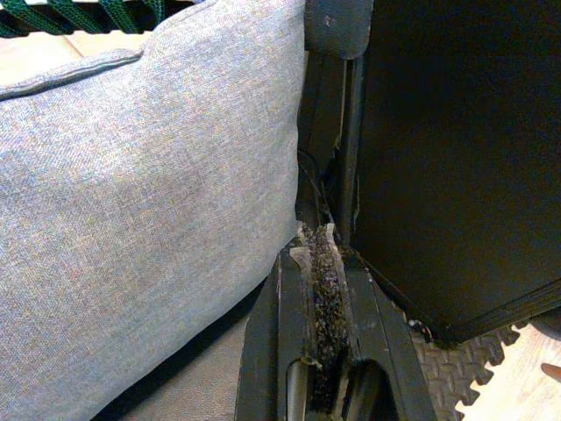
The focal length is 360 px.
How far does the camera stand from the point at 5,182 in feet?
0.56

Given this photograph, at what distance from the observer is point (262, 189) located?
0.925 ft

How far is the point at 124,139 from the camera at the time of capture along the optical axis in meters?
0.19

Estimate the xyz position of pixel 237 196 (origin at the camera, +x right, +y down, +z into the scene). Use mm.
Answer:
(-32, -7, 261)

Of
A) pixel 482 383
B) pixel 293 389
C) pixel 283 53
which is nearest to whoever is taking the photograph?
pixel 293 389

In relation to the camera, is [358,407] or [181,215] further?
[181,215]

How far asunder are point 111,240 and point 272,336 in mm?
165

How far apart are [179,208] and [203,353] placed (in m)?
0.18

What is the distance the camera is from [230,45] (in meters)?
0.22

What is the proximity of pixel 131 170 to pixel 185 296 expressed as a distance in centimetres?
11.7

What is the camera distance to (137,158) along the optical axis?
0.20 meters

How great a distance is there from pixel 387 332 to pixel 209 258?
8.47 inches

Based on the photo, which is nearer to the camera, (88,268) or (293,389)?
(293,389)

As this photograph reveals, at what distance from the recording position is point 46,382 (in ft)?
0.71

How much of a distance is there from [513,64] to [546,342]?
727mm

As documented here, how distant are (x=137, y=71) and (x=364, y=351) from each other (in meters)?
0.20

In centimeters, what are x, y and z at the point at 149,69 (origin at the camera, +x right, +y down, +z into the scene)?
(-7.5, -7.8, 20.1)

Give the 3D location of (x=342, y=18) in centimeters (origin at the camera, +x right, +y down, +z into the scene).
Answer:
(4.6, -14.0, 26.3)

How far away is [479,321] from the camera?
51.7cm

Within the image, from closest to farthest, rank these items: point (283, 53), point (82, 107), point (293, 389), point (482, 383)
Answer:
point (293, 389) → point (82, 107) → point (283, 53) → point (482, 383)

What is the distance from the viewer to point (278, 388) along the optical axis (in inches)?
2.48

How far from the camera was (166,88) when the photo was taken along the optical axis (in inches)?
8.07

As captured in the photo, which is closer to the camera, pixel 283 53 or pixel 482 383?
pixel 283 53
